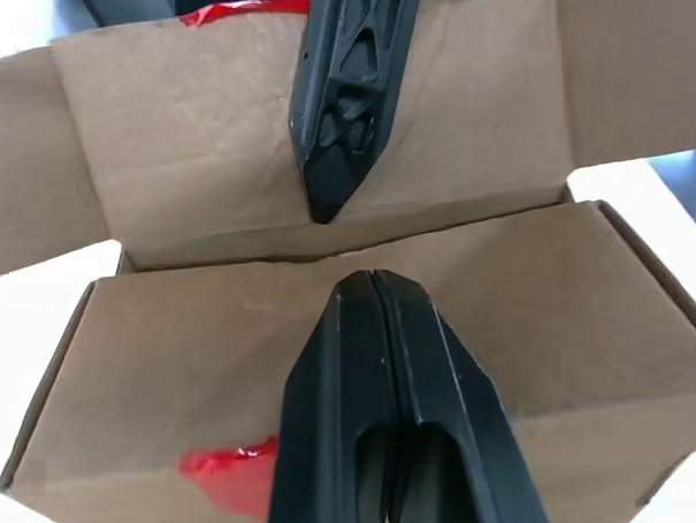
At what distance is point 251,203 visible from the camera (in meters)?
0.118

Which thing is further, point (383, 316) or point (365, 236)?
point (365, 236)

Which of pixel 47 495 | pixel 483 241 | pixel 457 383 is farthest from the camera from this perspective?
pixel 483 241

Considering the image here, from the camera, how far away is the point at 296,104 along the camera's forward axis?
4.35 inches

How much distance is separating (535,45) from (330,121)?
5.7 cm

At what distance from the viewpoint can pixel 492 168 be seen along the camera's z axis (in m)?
0.121

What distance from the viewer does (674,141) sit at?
0.379 ft

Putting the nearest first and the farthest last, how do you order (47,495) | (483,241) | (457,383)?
(457,383)
(47,495)
(483,241)

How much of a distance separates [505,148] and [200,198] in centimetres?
8.1

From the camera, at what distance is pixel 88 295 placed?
11.1 cm

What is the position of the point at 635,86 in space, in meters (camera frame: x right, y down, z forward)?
(0.072, -0.044, 0.114)

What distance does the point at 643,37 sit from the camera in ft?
0.361

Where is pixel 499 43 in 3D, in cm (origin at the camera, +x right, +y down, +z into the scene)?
(3.8, -5.5, 11.3)

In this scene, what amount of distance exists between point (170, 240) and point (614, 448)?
11.3 centimetres

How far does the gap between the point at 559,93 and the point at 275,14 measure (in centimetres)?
7.5

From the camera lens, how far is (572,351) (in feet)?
0.289

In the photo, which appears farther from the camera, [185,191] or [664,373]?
[185,191]

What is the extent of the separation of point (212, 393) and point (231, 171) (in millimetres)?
56

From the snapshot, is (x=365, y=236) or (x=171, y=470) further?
(x=365, y=236)

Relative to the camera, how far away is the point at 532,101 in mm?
118

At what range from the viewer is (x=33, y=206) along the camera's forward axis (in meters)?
0.114

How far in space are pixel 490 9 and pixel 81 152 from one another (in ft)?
0.360

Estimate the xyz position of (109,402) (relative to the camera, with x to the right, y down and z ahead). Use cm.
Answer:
(-4.8, 2.8, 9.0)
